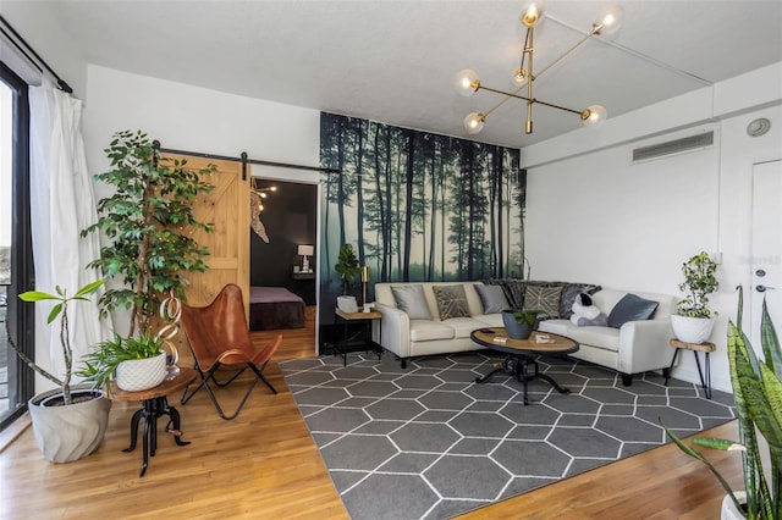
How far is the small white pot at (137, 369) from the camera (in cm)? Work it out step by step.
Endpoints: (114, 380), (167, 366)
Real span ≈ 30.1 cm
Span in the image = √((167 - 114)² + (380 - 366)²) = 55 px
Focal length ≈ 370 px
Depth = focal length · real span / span in the image = 370 · 30.1 / 55 = 202.5 cm
